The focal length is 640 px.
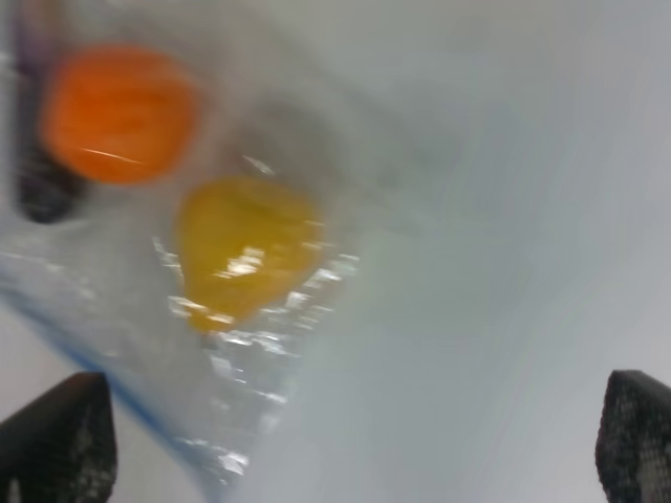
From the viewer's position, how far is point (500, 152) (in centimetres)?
34.1

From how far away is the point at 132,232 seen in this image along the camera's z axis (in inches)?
15.64

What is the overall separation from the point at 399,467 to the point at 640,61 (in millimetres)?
249

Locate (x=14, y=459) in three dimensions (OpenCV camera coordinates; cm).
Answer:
(-4.7, 3.0, 9.3)

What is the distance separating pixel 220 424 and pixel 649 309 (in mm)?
248

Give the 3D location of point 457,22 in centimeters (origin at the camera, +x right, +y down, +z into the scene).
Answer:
(6.4, -12.3, 34.5)

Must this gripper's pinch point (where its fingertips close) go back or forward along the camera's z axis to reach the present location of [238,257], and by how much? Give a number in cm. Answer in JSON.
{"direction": "forward", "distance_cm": 20.8}

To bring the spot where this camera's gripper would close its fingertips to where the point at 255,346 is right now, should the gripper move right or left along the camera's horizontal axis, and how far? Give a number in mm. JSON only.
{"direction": "left", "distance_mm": 52}

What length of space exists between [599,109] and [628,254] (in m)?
0.075

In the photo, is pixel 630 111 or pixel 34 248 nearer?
pixel 630 111

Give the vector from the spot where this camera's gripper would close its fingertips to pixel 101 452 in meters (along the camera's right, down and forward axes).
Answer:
(-0.047, 0.008, 0.002)

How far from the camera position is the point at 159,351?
0.395 m

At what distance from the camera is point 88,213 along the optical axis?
40.5 centimetres

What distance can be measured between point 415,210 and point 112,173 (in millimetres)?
165

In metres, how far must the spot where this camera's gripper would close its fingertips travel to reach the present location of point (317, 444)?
0.265

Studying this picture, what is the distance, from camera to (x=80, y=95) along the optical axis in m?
0.332

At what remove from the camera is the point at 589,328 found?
0.333 m

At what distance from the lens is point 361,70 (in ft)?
1.176

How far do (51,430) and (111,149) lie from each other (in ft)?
0.840

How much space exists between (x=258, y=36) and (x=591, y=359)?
257 mm

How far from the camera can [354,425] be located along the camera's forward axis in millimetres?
366

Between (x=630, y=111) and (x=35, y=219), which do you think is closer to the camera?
(x=630, y=111)

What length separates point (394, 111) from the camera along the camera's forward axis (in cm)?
35.4

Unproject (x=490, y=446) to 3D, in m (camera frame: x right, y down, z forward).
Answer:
(0.083, 0.105, 0.348)
